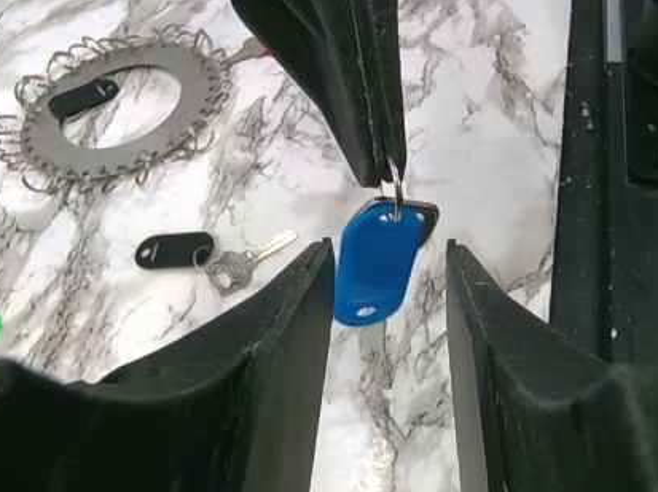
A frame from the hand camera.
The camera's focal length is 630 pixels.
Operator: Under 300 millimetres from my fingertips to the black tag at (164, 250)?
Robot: yes
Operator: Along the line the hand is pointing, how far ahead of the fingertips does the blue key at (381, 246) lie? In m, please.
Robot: Close to 0.01 metres.
